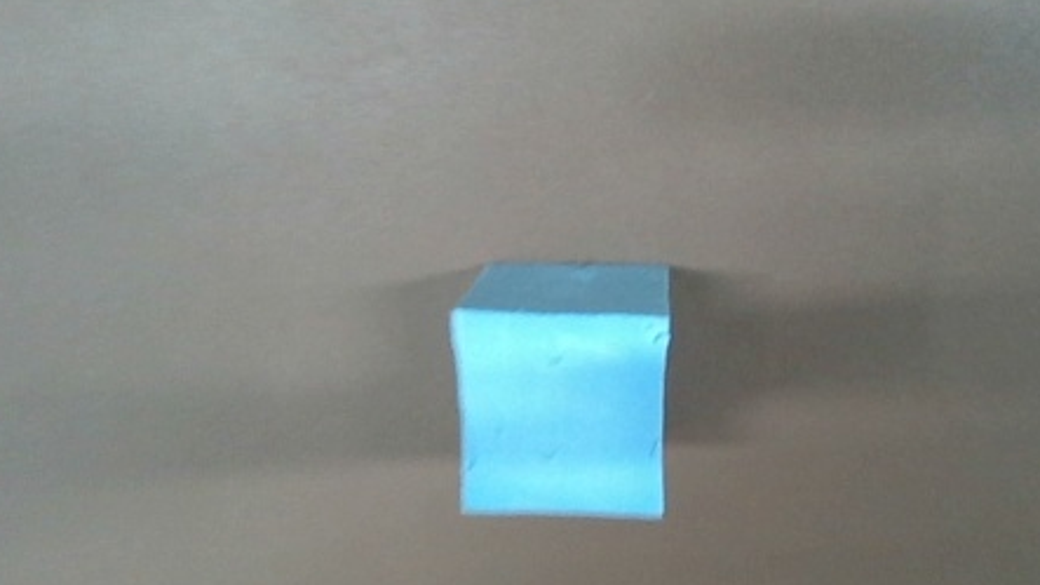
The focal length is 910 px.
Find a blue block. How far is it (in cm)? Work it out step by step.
Location: (562, 391)
Edge pixels: (458, 391), (665, 391)
Span in the image = 665 - 458 = 207 px
Real span ≈ 5.7 cm
Distance from the camera = focal length * real span / span in the image = 910 * 5.7 / 207 = 25.1 cm
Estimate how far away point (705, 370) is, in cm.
31.1
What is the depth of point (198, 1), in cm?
28.2
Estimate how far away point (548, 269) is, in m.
0.29
